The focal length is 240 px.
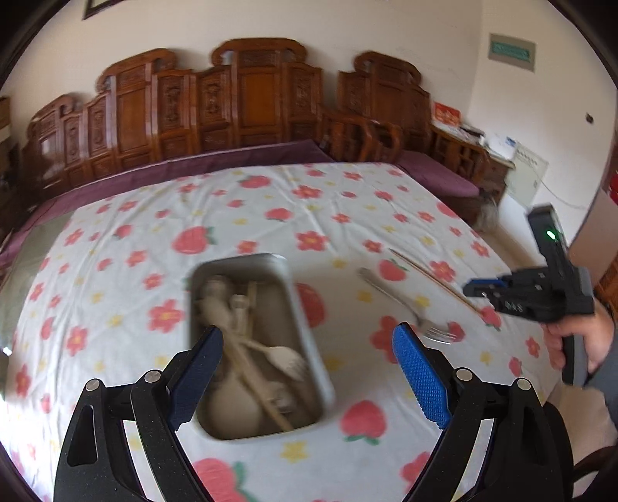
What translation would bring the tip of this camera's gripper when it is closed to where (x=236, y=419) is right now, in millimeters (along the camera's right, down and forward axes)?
(-67, 113, 51)

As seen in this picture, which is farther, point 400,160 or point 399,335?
point 400,160

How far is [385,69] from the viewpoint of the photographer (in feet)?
3.413

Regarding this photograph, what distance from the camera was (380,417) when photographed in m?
0.205

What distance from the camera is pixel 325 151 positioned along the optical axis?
108.9 centimetres

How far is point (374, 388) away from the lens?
23.0cm

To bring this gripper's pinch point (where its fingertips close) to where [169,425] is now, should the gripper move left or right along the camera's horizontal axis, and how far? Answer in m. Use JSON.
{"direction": "left", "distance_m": 0.042}

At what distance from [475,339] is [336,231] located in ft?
0.987

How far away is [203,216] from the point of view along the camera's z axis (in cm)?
43.7

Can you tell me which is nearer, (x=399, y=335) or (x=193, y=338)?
(x=399, y=335)

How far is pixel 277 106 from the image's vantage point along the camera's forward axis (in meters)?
1.047

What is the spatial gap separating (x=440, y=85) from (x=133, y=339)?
2059 mm

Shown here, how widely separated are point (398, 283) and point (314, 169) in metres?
0.433

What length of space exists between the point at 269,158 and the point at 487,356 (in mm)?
1035

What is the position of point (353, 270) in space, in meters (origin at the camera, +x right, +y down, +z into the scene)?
(0.068, 0.011, 0.361)

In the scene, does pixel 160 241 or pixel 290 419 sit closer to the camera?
pixel 290 419

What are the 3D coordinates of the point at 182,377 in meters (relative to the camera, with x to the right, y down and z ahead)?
(-0.046, 0.042, 0.070)

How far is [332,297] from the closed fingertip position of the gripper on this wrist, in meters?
0.193

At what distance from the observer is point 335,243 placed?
0.405 metres

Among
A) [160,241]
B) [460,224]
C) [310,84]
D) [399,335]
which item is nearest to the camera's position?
[399,335]

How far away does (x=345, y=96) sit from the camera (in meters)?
1.110

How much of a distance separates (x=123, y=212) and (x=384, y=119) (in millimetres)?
1431

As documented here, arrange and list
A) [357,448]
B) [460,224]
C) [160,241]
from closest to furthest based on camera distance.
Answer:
1. [357,448]
2. [160,241]
3. [460,224]

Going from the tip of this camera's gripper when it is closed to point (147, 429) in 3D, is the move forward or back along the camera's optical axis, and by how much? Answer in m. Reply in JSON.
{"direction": "back", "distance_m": 0.087}

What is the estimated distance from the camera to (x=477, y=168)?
1036 millimetres

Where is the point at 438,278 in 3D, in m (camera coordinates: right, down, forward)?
(0.222, 0.027, 0.361)

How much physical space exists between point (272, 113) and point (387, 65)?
807mm
